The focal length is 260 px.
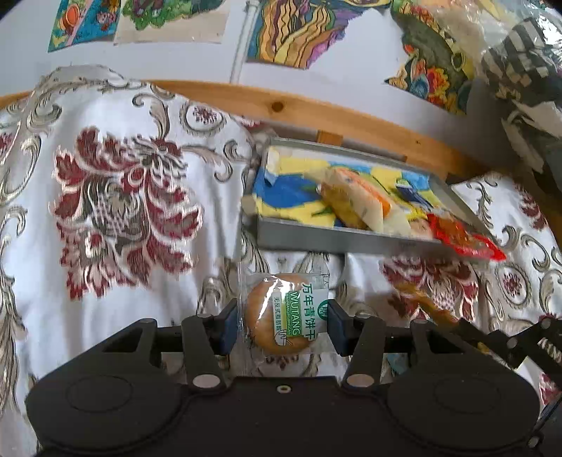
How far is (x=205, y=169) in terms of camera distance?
27.0 centimetres

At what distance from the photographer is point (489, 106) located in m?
0.454

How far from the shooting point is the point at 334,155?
0.458 metres

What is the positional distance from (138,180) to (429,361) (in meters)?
0.241

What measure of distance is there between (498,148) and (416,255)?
0.555 metres

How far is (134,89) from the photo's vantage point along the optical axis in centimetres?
24.4

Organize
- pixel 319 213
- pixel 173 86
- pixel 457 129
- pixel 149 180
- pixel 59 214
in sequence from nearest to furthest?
pixel 59 214 < pixel 149 180 < pixel 319 213 < pixel 173 86 < pixel 457 129

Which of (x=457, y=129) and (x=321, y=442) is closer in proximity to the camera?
(x=321, y=442)

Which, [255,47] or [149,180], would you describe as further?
[255,47]

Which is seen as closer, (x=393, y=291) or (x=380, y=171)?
(x=393, y=291)

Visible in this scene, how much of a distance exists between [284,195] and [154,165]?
0.591 ft

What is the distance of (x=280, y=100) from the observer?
0.406m

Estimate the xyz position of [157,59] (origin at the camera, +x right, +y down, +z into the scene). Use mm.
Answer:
(-258, -372, 393)

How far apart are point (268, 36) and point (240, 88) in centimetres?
14.1

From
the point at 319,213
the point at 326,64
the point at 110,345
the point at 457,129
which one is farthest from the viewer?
the point at 457,129

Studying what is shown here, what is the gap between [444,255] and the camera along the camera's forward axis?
287 mm

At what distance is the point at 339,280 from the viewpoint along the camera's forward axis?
271mm

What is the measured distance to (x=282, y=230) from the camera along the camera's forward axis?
26.1 centimetres

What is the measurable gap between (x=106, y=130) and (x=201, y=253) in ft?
0.531

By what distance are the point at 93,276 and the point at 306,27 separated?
533 mm

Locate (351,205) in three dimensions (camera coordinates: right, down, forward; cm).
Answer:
(7.6, -4.2, 29.0)

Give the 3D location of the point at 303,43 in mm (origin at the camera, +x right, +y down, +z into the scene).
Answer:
(37, -387, 405)

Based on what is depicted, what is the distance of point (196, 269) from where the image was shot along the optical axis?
0.211 m
